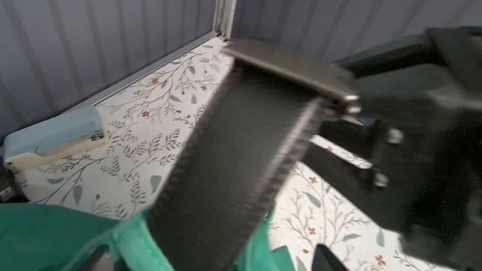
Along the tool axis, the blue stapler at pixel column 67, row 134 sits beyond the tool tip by 0.29m.
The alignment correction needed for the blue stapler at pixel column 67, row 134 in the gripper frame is 0.22m to the left and 0.13m down.
